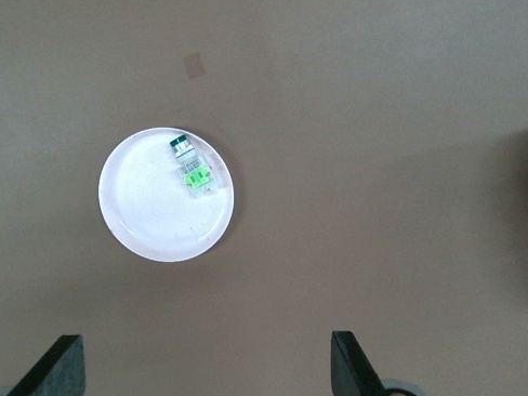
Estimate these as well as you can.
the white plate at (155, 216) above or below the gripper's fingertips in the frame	Above
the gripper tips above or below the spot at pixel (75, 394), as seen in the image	Above
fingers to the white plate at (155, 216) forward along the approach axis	419 millimetres
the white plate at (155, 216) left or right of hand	Left
